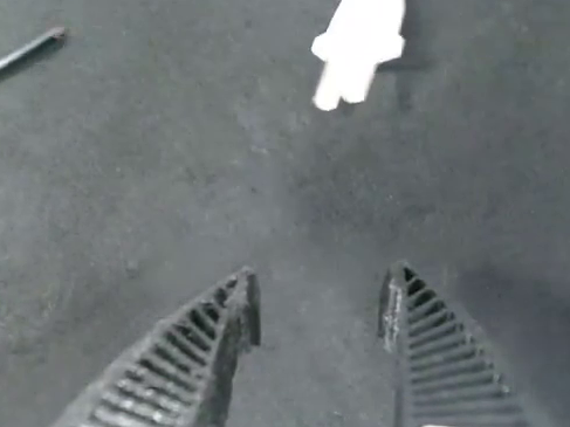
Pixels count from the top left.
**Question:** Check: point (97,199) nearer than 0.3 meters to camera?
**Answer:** Yes

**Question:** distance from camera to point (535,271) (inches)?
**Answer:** 5.5 inches

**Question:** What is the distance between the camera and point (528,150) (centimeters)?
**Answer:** 14.1 centimeters

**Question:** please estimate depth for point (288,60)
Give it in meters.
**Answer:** 0.154 meters

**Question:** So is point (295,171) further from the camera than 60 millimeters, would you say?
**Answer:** Yes

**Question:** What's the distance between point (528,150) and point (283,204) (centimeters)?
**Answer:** 6.8 centimeters

